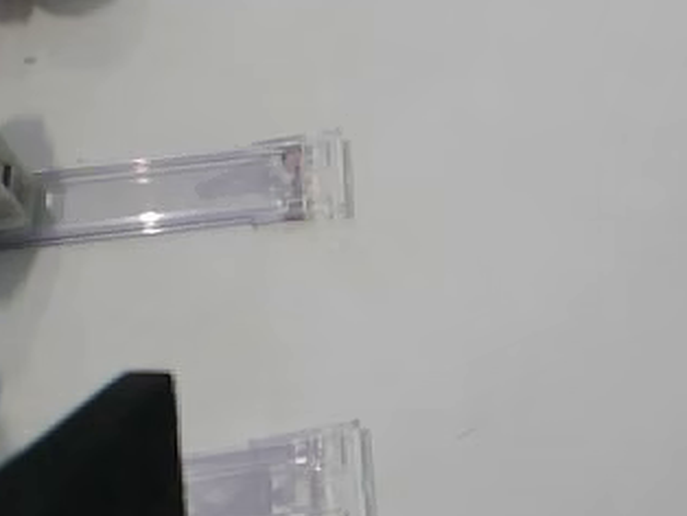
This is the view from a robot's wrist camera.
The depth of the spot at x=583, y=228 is 14.5 inches.
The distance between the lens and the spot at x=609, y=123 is 15.7 inches.
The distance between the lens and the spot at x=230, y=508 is 12.5 inches.
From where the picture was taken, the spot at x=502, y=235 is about 14.5 inches away.
